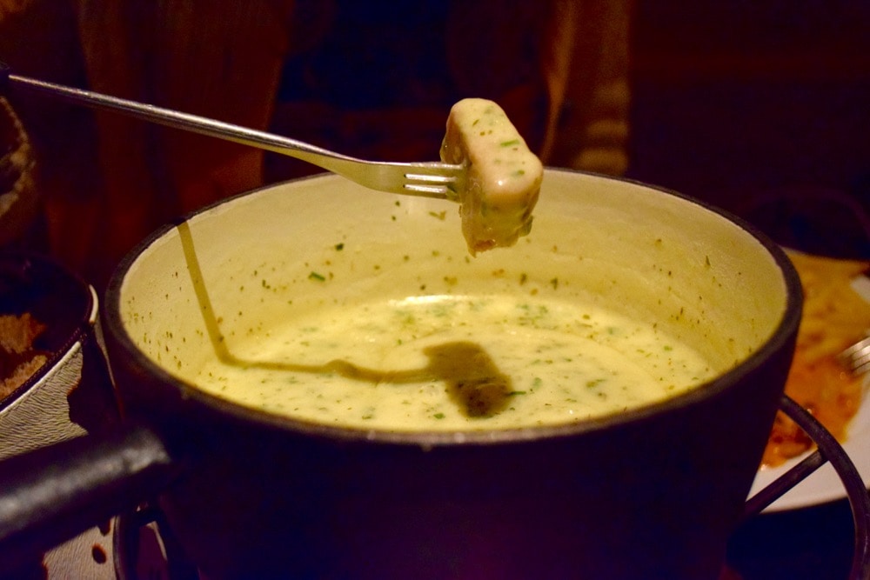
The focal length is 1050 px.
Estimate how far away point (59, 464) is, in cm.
30.2
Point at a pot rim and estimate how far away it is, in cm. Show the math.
Position in the image: (462, 438)
Endpoints: (133, 360), (786, 344)
Apparent size = sqrt((786 - 133)**2 + (360 - 344)**2) = 653 px
Actual size ~ 20.0 cm
Depth = focal length * actual size / apparent size = 1050 * 20.0 / 653 = 32.2 cm
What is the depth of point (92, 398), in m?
0.459
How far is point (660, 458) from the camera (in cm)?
32.2
